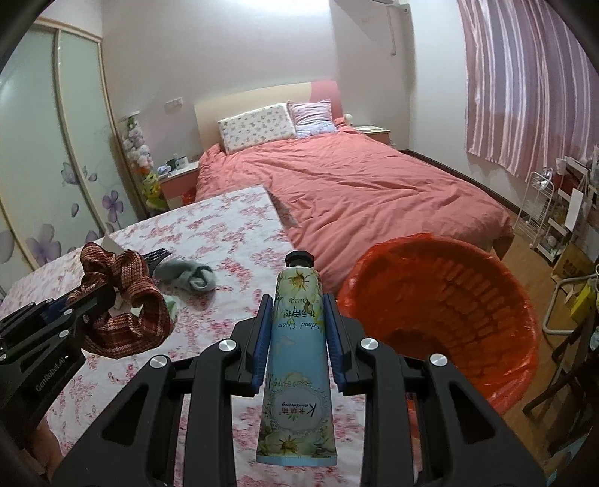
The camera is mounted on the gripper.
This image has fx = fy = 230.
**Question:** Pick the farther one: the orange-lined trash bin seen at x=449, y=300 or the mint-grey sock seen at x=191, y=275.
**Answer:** orange-lined trash bin

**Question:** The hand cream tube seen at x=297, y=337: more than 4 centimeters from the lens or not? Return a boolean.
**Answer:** True

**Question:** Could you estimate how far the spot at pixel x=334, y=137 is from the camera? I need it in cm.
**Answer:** 186.4

